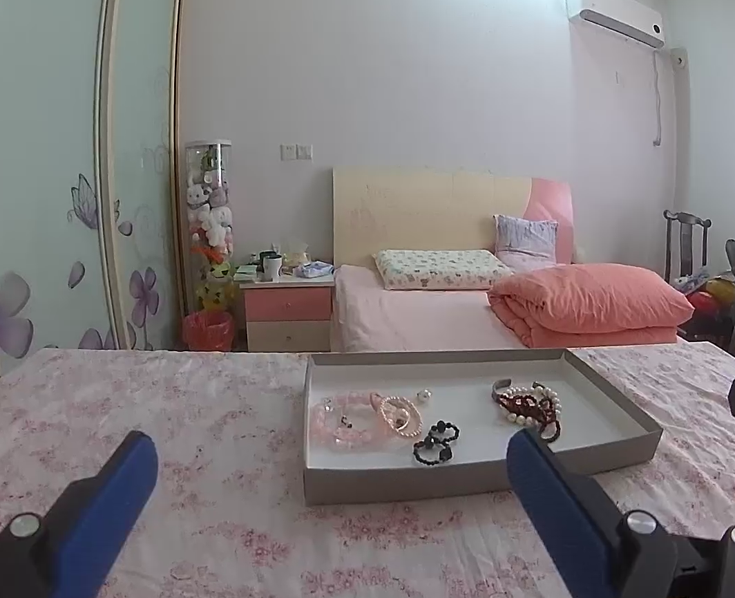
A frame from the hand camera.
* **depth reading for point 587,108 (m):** 2.36
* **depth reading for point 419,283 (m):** 1.96
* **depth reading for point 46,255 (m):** 1.01
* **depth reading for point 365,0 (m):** 2.03
